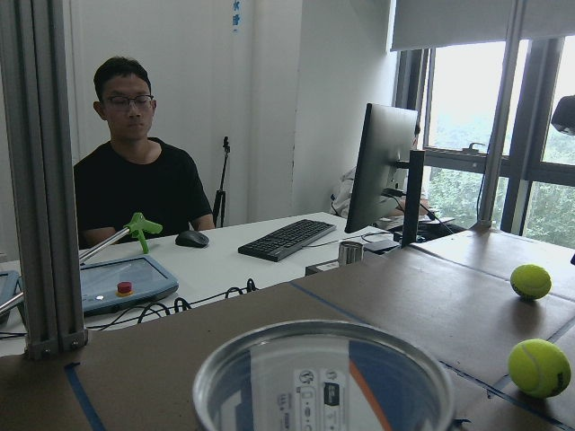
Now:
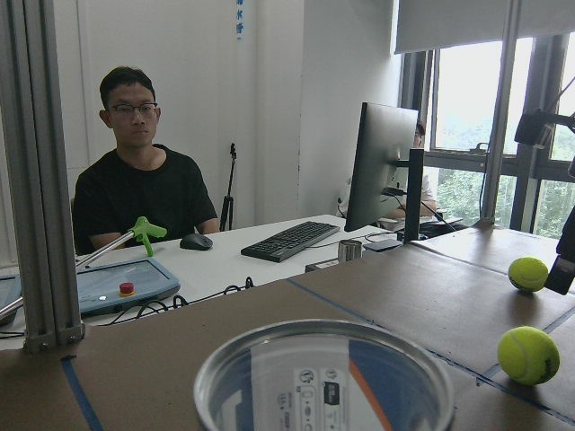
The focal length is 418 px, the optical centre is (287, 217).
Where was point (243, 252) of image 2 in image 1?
[240, 251]
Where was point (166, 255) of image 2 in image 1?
[162, 252]
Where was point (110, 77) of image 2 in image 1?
[104, 68]
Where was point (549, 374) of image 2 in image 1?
[561, 388]
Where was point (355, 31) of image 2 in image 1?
[352, 27]
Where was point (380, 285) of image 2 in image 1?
[383, 289]
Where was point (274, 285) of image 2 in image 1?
[277, 288]
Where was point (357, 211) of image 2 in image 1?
[357, 212]
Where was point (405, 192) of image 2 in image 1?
[404, 193]
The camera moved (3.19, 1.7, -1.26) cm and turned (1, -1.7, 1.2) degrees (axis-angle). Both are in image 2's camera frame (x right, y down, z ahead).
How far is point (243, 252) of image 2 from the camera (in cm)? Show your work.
Match in image 1: (240, 251)
Lens distortion: small
Corrected for the turn = (240, 251) rotated by (-1, 1.7, -1.2) degrees = (253, 259)
Shift in x = 253 − 243 = 10 px
Pixels from centre = 253 − 287 = -34 px
Depth = (focal length × move right − pixels from centre × move ahead) / shift = (418 × 3.19 − (-34) × (-1.26)) / 10 = (1333.42 − 42.84) / 10 = 1290.58 / 10 = 129.1 cm
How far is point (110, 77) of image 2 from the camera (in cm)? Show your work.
Match in image 1: (104, 68)
Lens distortion: small
Corrected for the turn = (104, 68) rotated by (-1, 1.7, -1.2) degrees = (117, 82)
Shift in x = 117 − 110 = 7 px, too small to triangulate
Depth ≈ 134.9 cm
